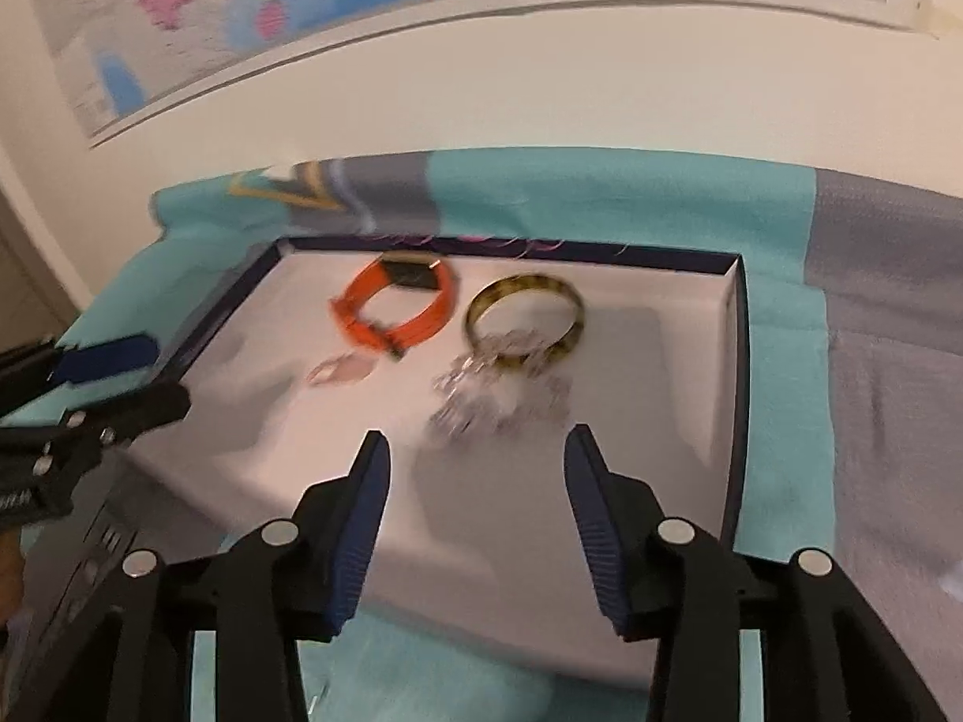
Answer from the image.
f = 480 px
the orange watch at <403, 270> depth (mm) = 279
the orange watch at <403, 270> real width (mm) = 66
